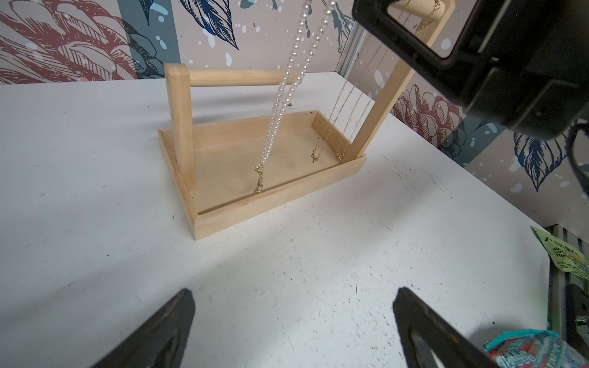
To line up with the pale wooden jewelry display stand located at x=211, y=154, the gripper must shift left.
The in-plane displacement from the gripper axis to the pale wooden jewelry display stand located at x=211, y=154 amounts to 12.8 centimeters to the left and 2.5 centimeters down.
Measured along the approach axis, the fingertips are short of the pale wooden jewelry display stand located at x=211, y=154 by 24.7 centimeters.
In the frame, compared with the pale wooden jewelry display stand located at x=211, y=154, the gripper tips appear lower.
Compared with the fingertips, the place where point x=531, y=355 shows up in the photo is lower.
